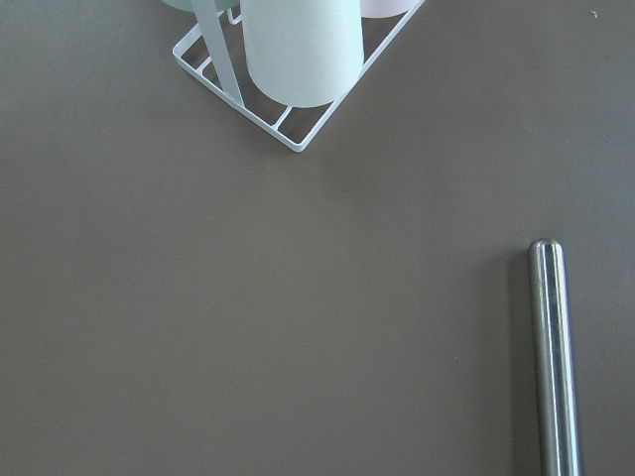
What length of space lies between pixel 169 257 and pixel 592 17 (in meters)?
0.414

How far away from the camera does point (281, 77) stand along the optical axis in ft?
0.883

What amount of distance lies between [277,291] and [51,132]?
0.224 meters

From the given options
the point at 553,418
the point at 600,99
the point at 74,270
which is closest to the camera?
the point at 553,418

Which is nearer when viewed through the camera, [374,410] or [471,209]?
[374,410]

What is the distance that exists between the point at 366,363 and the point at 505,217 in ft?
0.521

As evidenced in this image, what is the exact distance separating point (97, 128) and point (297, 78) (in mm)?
197

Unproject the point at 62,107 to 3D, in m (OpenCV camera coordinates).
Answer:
(-0.209, -0.109, 0.375)

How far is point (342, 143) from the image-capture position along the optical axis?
375 mm

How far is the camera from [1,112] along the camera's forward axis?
374 millimetres

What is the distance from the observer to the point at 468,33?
39.5 centimetres

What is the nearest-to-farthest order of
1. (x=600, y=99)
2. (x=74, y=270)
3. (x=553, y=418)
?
1. (x=553, y=418)
2. (x=74, y=270)
3. (x=600, y=99)

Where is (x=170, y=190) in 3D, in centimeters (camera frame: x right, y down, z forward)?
(-11.7, -3.9, 36.4)

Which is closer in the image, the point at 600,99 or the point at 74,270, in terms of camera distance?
the point at 74,270

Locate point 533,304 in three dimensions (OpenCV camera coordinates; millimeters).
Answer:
(160, 48, 344)

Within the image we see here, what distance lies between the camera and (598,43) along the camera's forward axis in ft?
1.300

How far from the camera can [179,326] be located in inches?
13.59

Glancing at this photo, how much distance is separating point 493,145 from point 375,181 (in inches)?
4.03

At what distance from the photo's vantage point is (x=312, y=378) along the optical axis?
340 mm

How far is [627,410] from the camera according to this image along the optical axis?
1.117 feet

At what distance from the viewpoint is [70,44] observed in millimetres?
386

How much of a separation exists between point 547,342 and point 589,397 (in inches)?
2.26
